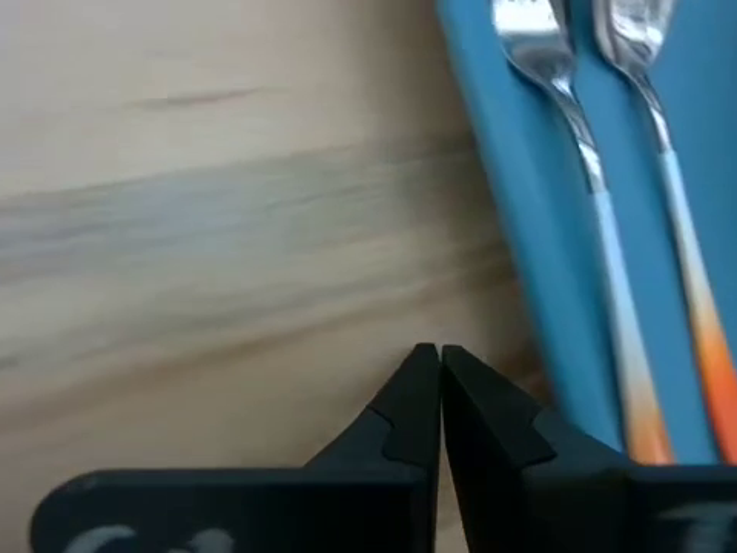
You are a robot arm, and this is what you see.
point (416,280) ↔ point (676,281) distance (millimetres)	73
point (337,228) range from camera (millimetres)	99
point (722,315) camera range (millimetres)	129
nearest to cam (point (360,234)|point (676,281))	point (360,234)
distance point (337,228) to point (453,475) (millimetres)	53
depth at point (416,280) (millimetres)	105
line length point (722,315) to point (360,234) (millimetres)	104
